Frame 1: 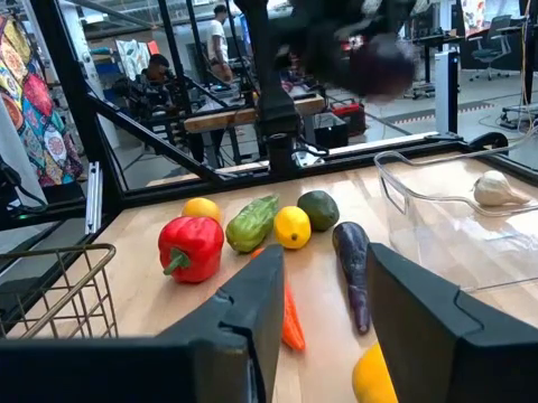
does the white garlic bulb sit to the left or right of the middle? right
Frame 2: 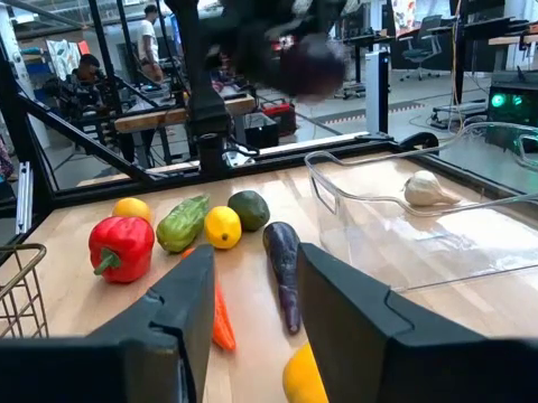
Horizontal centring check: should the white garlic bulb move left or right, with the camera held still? left
